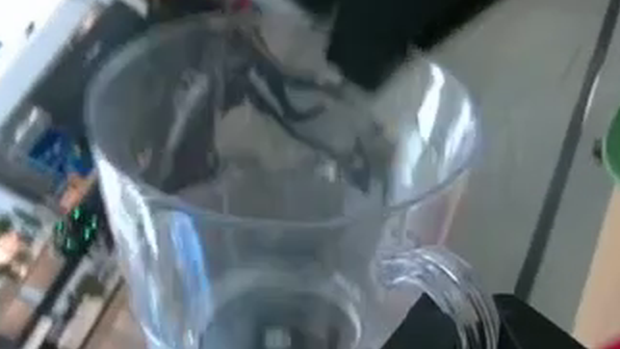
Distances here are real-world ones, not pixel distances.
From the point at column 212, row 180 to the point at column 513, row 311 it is ninety-two millimetres.
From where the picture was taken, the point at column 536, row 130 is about two thousand two hundred sixty-eight millimetres away.
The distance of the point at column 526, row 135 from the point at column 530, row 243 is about five hundred forty-five millimetres.
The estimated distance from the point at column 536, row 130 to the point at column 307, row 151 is two thousand two hundred seventy-five millimetres.
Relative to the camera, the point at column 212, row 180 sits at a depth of one hundred sixty-three millimetres.
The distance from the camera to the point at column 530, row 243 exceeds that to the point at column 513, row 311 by one thousand eight hundred seventeen millimetres.
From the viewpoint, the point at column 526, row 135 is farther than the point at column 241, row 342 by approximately two thousand one hundred sixty-one millimetres.
